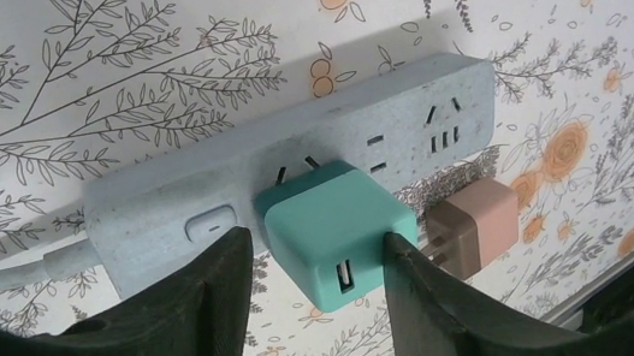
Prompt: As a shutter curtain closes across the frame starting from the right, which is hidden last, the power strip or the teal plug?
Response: the power strip

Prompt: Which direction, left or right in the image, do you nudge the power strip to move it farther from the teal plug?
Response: left

